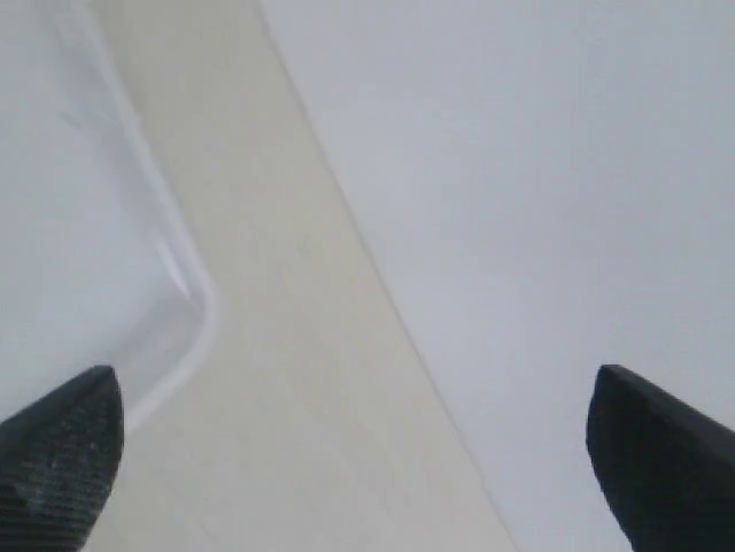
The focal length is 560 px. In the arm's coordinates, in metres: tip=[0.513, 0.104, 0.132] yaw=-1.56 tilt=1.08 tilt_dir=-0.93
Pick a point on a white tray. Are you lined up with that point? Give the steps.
White tray: pixel (106, 284)
Where the gripper would land, going straight down: (2, 380)
Error right in the picture ≈ 0.034 m
Error up in the picture ≈ 0.037 m
Picture right, in the arm's axes = (cos(yaw), sin(yaw)) = (cos(-1.56), sin(-1.56)) = (0.011, -1.000)
Picture up, in the arm's axes = (-sin(yaw), cos(yaw)) = (1.000, 0.011)
Move = error right · picture right + error up · picture up = 0.034 · (0.011, -1.000) + 0.037 · (1.000, 0.011) = (0.037, -0.034) m
Target = tip + move = (0.513, 0.104) + (0.037, -0.034) = (0.550, 0.070) m
Length of the move = √(0.037² + (-0.034)²) = 0.050 m
Lined up (within 0.02 m)? 0.050 ≥ 0.02, so no
